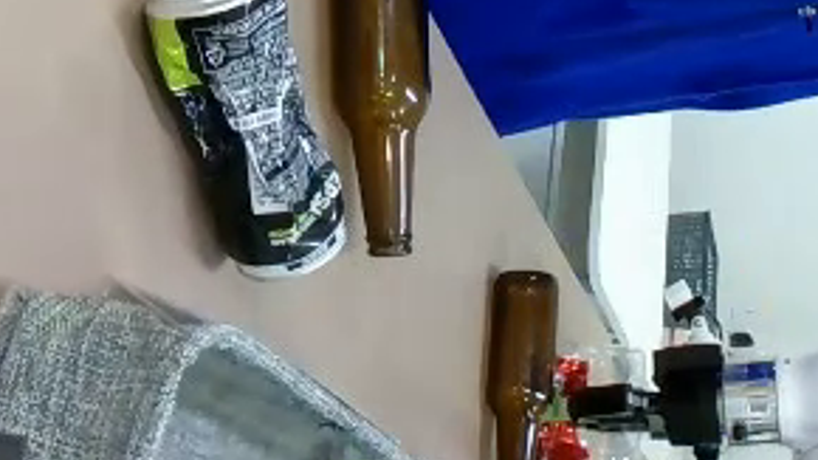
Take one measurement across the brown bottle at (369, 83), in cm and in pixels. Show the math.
True span ≈ 5.1 cm
Endpoints: (337, 85), (427, 80)
Span in the image = sqrt((427 - 337)^2 + (85 - 80)^2) = 90 px
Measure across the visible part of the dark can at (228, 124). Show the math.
True span ≈ 5.4 cm
Endpoints: (186, 138), (305, 101)
Span in the image = sqrt((305 - 186)^2 + (138 - 101)^2) = 125 px
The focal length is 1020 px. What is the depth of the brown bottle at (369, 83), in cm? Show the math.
Distance = focal length * true span / span in the image = 1020 * 5.1 / 90 = 57.8 cm
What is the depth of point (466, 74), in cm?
81.9
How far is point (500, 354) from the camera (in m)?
0.820
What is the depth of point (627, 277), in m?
1.509
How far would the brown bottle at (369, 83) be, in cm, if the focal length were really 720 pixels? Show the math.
Distance = focal length * true span / span in the image = 720 * 5.1 / 90 = 40.8 cm
